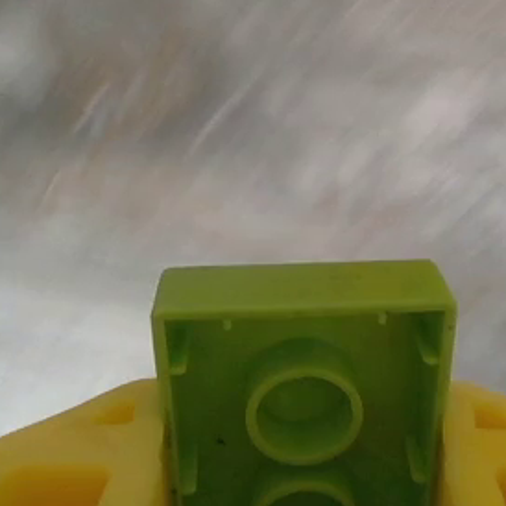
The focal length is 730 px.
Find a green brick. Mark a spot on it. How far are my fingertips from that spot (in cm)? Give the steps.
Where the fingertips would meet: at (301, 428), depth ≈ 9.3 cm
Green brick: at (305, 372), depth ≈ 7.5 cm
Forward = object depth - fingertip depth = 7.5 - 9.3 = -1.8 cm
Right of the fingertips ≈ 0.0 cm
Down from the fingertips ≈ -1.3 cm
Straight-line distance = √(forward² + right² + down²) = √((-1.8)² + 0.0² + (-1.3)²) = 2.2 cm
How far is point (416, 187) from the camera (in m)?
0.234
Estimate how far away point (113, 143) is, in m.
0.204
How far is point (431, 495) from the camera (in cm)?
7.6
